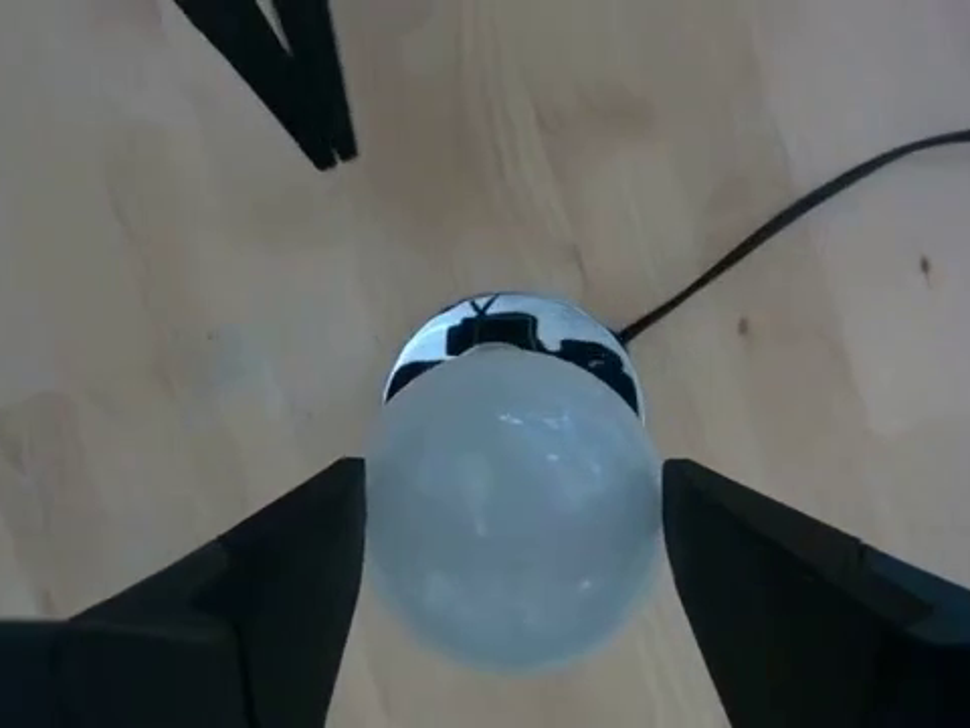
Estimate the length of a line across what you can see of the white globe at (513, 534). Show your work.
True size ≈ 5.4 cm
Edges: (513, 348), (513, 670)
Size in pixels = 670 − 348 = 322 px
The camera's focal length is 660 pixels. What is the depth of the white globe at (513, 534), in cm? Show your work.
Depth = focal length × true size / size in pixels = 660 × 5.4 / 322 = 11.1 cm
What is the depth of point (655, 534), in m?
0.108
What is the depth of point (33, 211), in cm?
26.6
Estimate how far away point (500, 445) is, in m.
0.109
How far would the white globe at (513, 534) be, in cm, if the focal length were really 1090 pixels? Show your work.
Depth = focal length × true size / size in pixels = 1090 × 5.4 / 322 = 18.3 cm
